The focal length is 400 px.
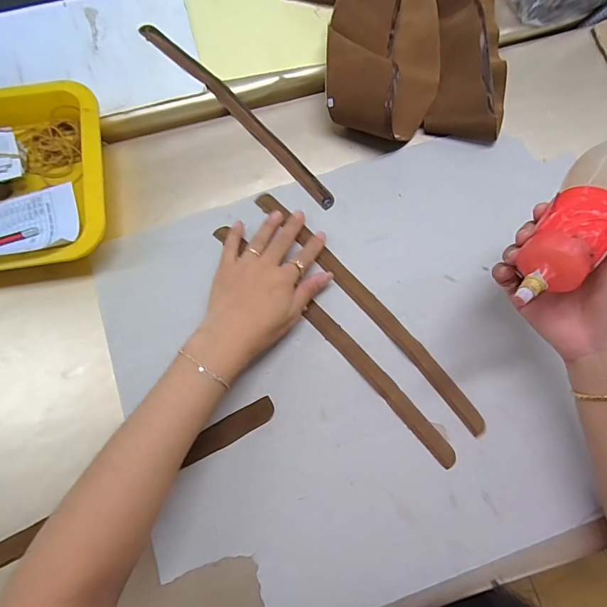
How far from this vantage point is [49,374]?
0.39 meters

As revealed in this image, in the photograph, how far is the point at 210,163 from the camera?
45.4 cm

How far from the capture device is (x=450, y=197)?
43.9 centimetres

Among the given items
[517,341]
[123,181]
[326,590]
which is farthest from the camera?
[123,181]

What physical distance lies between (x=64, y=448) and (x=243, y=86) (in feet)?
1.40

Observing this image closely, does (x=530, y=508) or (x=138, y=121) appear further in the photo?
(x=138, y=121)

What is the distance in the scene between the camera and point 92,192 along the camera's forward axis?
39.6 cm

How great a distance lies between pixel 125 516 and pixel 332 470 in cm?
17.6

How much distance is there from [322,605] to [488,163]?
46.4 centimetres

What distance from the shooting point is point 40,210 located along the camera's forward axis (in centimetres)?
42.8

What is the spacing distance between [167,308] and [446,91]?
1.264ft

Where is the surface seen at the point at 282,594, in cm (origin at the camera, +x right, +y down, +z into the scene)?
(-1.8, 24.5, 34.0)

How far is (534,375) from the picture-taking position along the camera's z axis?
391 mm

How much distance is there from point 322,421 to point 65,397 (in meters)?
0.25

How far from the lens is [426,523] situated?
35.4 centimetres

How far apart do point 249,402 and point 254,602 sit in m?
0.16

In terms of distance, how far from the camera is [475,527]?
352 millimetres

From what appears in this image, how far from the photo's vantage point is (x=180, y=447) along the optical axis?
1.014ft

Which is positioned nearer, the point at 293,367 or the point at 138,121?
the point at 293,367

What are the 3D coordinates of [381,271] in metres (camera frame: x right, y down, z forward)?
(0.080, -0.033, 0.417)

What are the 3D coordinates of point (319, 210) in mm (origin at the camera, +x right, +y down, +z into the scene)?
(17, -101, 434)

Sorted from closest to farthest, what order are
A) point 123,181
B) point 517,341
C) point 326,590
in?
point 326,590
point 517,341
point 123,181

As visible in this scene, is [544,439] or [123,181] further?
[123,181]
